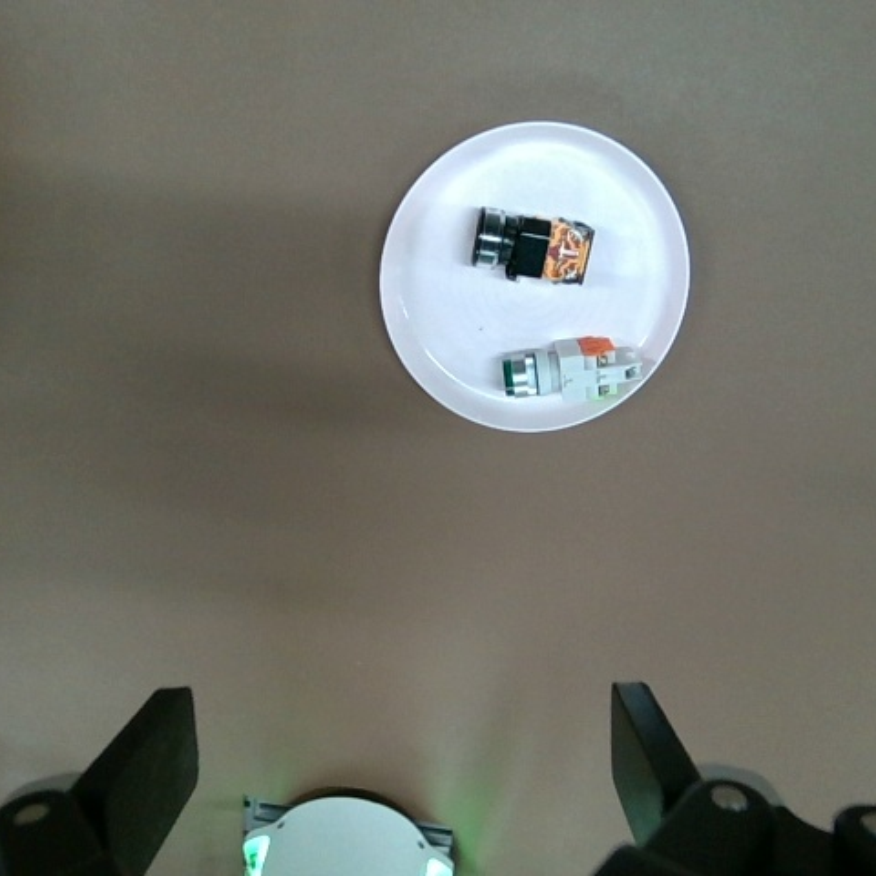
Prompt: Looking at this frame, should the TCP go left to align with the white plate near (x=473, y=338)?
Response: no

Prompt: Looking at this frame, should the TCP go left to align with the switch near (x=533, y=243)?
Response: no

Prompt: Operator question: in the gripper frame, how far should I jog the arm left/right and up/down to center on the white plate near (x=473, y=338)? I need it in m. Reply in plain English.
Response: The alignment correction needed for the white plate near (x=473, y=338) in the gripper frame is 0.029 meters to the right and 0.091 meters up.

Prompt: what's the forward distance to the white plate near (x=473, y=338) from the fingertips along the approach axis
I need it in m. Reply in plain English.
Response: Ignoring sideways offset, the white plate near (x=473, y=338) is ahead of the fingertips along the approach axis by 0.299 meters.

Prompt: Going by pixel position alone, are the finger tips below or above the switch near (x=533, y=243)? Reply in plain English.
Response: The finger tips appear below the switch near (x=533, y=243) in the image.

